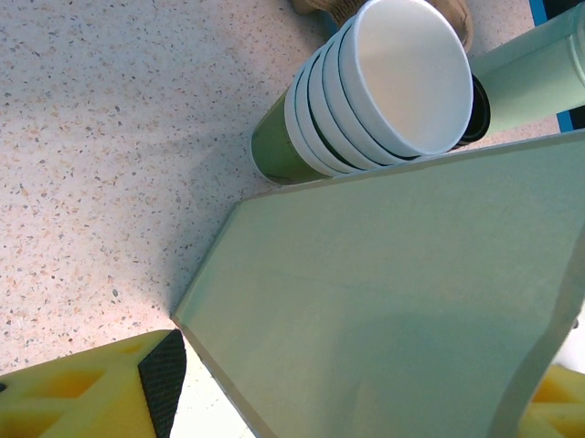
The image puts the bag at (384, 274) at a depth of 10.5 cm.
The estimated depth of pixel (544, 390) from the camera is 6.2 cm.
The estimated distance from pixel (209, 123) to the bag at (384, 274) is 24.7 cm.
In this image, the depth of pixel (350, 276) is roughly 11.8 cm.
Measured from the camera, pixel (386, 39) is 19.3 cm away.
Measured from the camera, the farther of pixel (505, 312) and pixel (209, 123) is pixel (209, 123).
